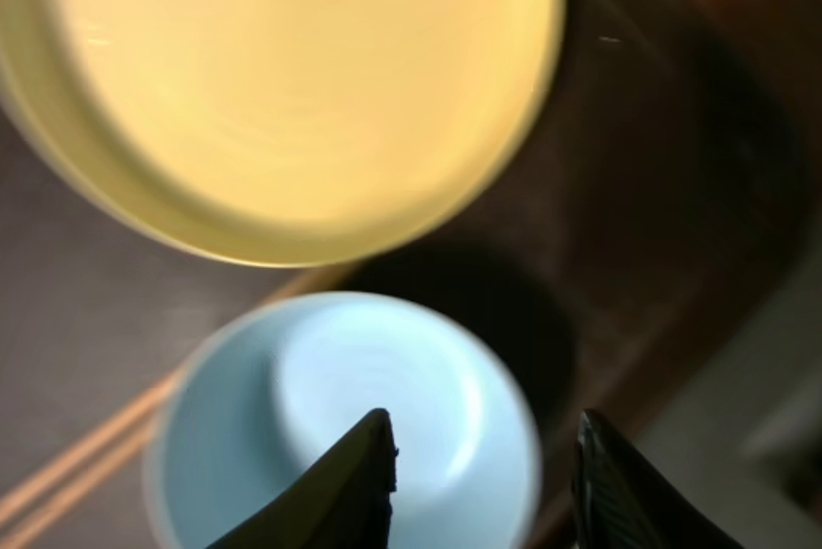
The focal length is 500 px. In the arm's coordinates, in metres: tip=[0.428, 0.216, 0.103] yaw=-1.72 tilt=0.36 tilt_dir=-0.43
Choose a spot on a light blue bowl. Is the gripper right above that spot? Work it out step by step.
Light blue bowl: at (234, 443)
Going straight down, the gripper lands at: (452, 332)
Offset right in the picture ≈ -0.086 m
Offset up in the picture ≈ -0.041 m
Picture right, in the arm's axes = (cos(yaw), sin(yaw)) = (cos(-1.72), sin(-1.72)) = (-0.149, -0.989)
Picture up, in the arm's axes = (-sin(yaw), cos(yaw)) = (0.989, -0.149)
Move = offset right × picture right + offset up × picture up = -0.086 × (-0.149, -0.989) + (-0.041) × (0.989, -0.149) = (-0.028, 0.091) m
New position = tip + move = (0.428, 0.216) + (-0.028, 0.091) = (0.400, 0.307) m
Length of the move = √((-0.028)² + 0.091²) = 0.095 m
Lined up (within 0.02 m)? 0.095 ≥ 0.02, so no
